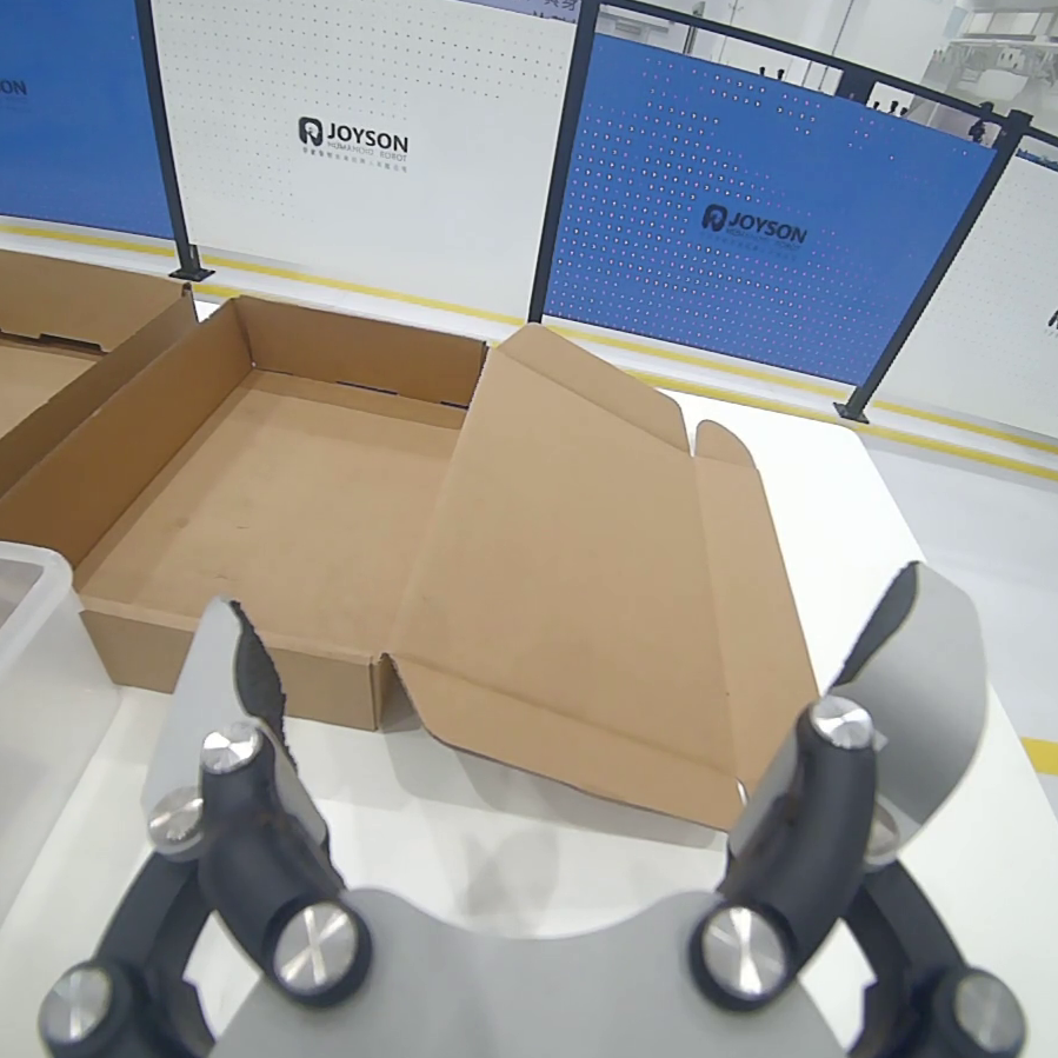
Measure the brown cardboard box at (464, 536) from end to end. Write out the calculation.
Real size ≈ 48.1 cm
Edges: (64, 440), (796, 617)
Size in pixels = √((796 − 64)² + (617 − 440)²) = 753 px
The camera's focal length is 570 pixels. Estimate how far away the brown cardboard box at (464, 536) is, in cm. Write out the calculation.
Depth = focal length × real size / size in pixels = 570 × 48.1 / 753 = 36.4 cm
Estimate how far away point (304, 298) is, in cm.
222.6
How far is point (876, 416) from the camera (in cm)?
242.4
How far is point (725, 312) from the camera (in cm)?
225.6
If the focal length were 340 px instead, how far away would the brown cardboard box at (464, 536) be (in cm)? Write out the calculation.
Depth = focal length × real size / size in pixels = 340 × 48.1 / 753 = 21.7 cm
